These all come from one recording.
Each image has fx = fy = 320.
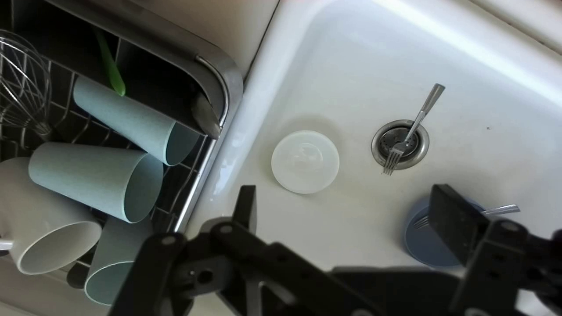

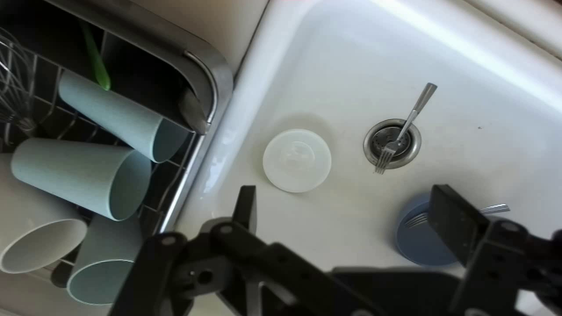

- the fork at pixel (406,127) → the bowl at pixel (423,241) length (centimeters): 25.8
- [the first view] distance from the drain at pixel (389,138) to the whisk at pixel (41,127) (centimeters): 58.7
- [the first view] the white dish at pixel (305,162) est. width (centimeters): 13.8
